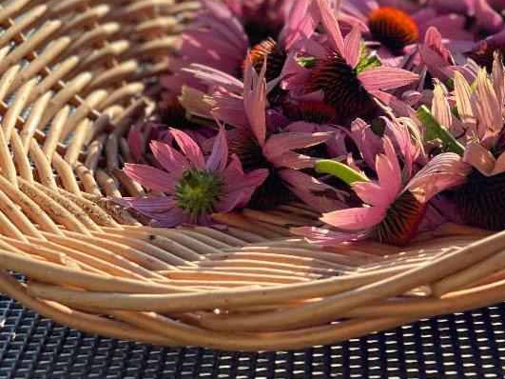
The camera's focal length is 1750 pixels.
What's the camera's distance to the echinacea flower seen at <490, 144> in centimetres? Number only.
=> 74.3
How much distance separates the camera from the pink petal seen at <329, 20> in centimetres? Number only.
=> 78.0
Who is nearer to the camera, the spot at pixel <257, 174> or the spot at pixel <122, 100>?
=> spot at pixel <257, 174>
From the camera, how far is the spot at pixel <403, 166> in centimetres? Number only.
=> 74.9
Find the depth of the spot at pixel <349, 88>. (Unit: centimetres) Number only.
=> 78.3
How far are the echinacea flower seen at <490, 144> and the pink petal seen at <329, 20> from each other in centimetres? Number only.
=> 9.5
